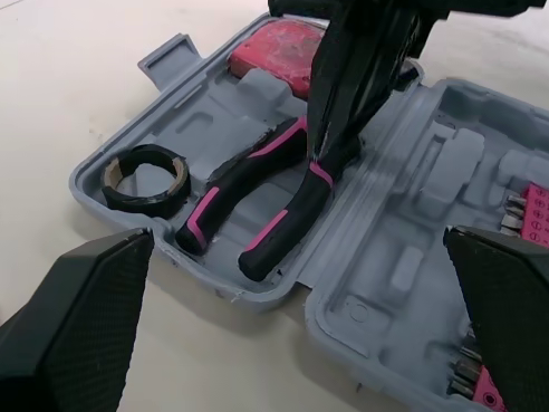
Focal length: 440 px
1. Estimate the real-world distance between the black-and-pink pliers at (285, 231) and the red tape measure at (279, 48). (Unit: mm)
153 mm
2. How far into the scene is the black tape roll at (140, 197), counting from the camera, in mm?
203 mm
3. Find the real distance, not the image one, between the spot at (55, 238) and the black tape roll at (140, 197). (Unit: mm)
45 mm
